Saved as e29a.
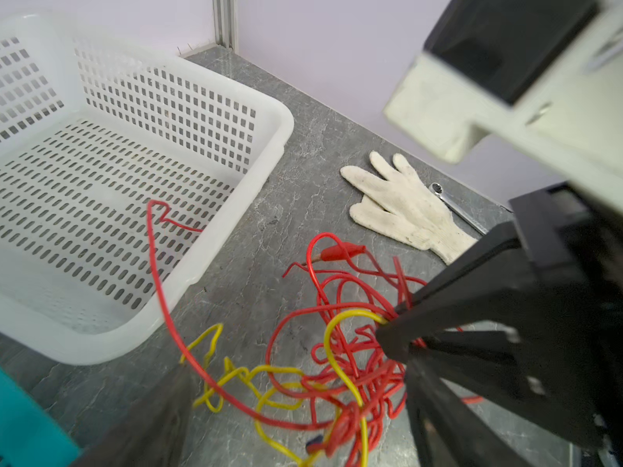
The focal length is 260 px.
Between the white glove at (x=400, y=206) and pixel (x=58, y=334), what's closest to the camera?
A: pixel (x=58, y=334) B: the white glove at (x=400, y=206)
A
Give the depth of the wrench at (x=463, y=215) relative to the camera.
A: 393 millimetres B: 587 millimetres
A
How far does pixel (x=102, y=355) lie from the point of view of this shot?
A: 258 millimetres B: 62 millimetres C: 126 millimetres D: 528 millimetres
C
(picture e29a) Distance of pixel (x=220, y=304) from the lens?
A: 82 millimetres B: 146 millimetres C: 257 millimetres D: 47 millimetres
C
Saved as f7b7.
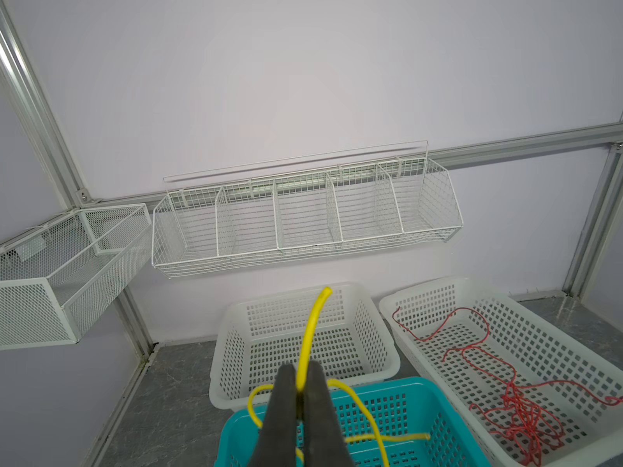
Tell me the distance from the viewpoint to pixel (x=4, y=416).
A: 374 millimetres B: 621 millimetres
A
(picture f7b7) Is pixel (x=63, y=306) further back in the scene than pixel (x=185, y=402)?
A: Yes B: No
B
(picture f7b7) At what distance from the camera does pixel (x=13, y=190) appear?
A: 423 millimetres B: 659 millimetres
A
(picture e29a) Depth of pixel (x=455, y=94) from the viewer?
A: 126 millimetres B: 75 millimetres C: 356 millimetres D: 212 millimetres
B
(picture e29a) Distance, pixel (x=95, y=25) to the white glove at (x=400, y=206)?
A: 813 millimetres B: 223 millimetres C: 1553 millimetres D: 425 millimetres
D
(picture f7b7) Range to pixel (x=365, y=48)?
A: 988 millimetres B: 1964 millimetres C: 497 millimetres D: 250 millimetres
C
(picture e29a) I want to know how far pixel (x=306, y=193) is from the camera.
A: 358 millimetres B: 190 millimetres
A
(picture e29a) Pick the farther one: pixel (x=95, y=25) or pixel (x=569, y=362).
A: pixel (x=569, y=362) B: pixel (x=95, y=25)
B
